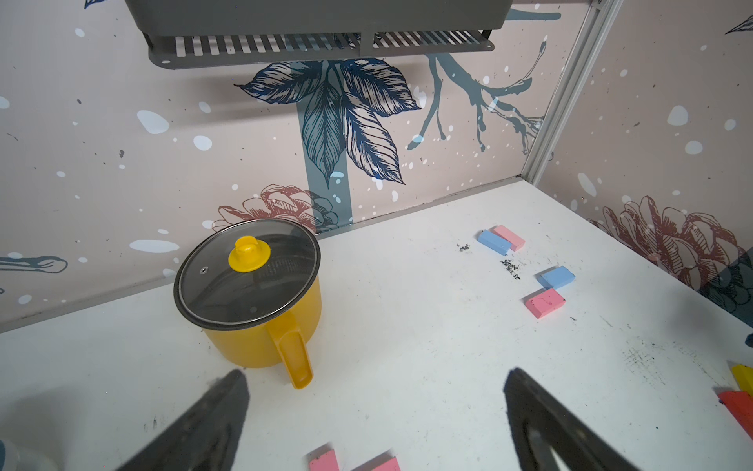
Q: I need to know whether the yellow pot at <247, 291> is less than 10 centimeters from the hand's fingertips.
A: nope
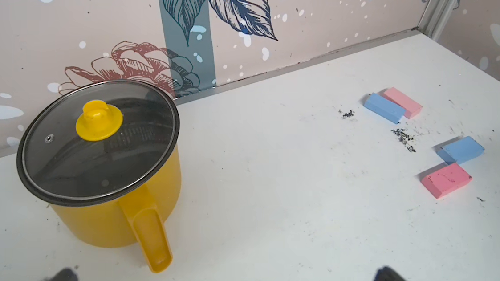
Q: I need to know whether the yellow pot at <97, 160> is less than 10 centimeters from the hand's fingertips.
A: nope
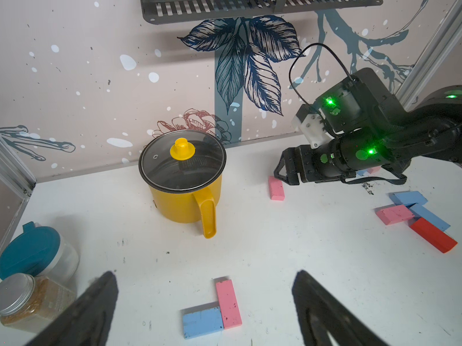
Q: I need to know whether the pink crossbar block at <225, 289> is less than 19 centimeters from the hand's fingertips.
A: nope
